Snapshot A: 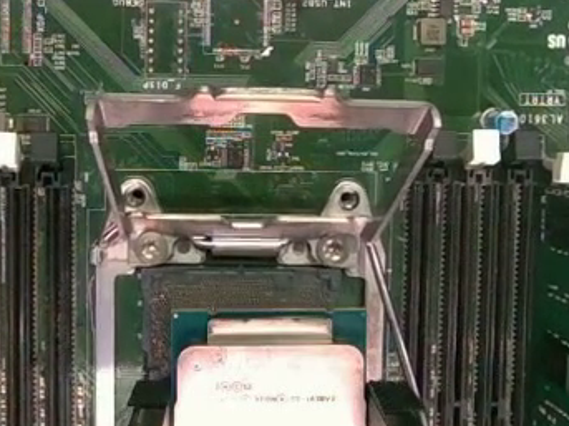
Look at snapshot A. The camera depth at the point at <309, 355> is 15 centimetres.
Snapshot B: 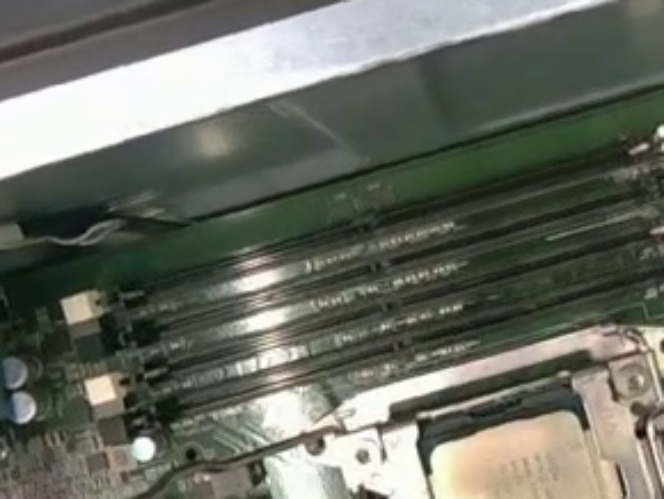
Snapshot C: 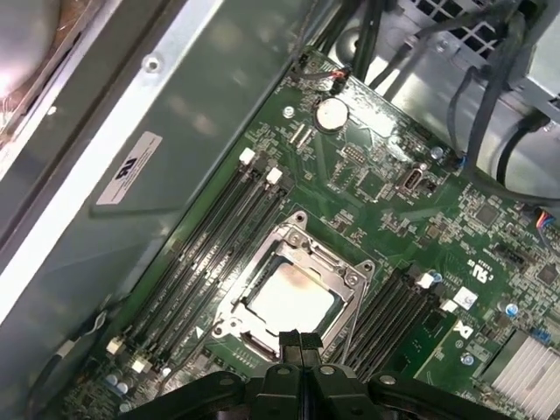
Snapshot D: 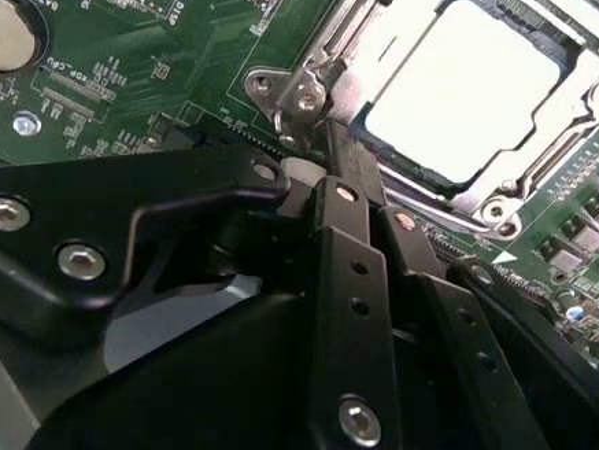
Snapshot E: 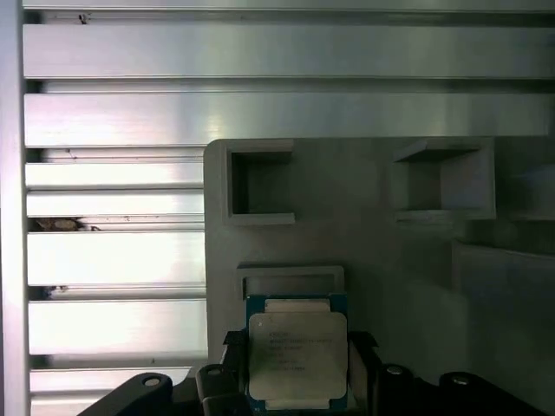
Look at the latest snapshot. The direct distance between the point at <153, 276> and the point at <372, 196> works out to 13 centimetres.
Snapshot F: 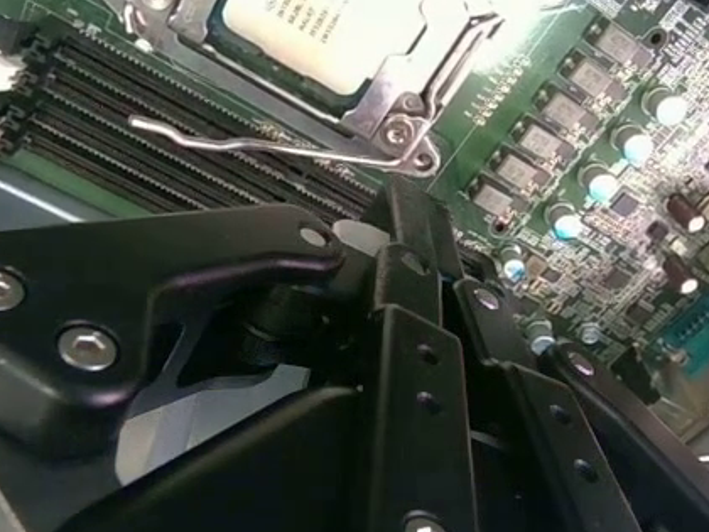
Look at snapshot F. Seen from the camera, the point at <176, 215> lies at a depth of 10 centimetres.
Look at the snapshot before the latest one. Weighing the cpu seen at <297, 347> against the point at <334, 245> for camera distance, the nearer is the cpu seen at <297, 347>.
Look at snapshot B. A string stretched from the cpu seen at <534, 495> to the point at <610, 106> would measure 10 centimetres.
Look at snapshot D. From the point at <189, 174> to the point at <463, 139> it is 9 centimetres.
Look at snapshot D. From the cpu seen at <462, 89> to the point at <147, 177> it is 9 centimetres.
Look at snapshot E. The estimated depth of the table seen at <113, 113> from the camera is 20 centimetres.
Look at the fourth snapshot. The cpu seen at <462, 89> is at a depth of 15 centimetres.
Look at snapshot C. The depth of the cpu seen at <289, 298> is 23 centimetres.
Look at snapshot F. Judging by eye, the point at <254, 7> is 16 centimetres from the camera.
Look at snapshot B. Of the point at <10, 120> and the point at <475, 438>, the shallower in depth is the point at <10, 120>.
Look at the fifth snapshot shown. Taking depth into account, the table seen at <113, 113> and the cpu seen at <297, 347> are 16 centimetres apart.
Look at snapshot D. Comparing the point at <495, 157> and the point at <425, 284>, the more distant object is the point at <495, 157>.
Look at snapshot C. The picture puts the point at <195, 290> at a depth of 23 centimetres.
